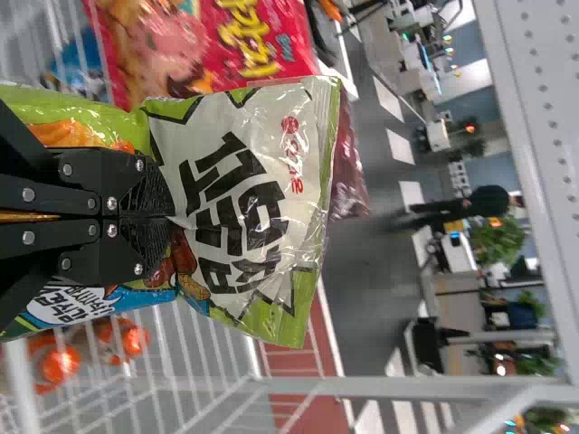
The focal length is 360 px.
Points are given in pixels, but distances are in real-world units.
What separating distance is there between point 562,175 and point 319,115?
0.222 m

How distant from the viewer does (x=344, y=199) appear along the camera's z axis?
398 mm

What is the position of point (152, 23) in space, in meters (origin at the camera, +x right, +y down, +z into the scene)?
(-0.143, -0.194, 0.358)

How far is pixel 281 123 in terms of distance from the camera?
0.197 metres

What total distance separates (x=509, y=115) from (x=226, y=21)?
0.293m

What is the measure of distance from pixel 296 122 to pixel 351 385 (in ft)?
1.114

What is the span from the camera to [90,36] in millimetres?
460

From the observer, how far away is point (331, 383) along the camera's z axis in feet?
1.397

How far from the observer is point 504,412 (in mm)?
291

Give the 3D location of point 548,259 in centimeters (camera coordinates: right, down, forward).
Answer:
(21.3, 3.7, 29.4)

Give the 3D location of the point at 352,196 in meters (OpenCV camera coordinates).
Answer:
(0.066, -0.021, 0.401)

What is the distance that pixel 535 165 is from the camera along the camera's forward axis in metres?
0.297

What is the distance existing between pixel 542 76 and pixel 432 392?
32.2 cm

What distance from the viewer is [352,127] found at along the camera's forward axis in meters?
0.404

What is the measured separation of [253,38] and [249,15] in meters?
0.027

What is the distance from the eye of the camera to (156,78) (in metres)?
0.359

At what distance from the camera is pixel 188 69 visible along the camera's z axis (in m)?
0.364

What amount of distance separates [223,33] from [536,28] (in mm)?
288
